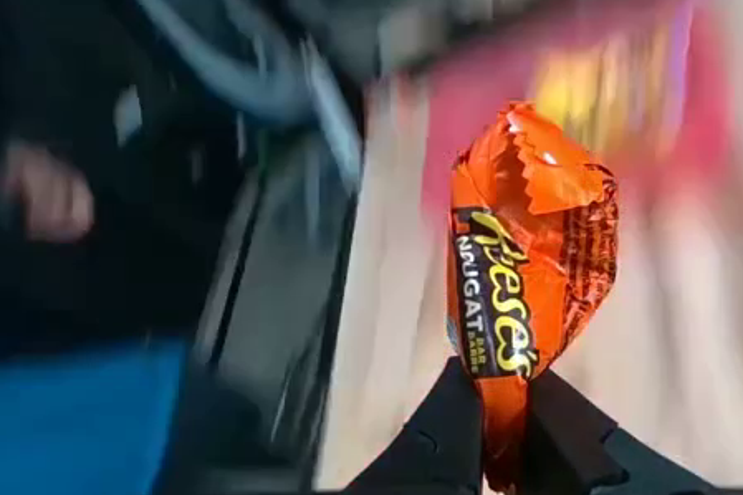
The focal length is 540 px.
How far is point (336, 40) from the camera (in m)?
0.663
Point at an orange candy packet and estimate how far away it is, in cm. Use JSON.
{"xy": [533, 191], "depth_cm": 9.9}
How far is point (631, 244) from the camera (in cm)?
43.0
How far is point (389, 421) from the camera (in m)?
0.477
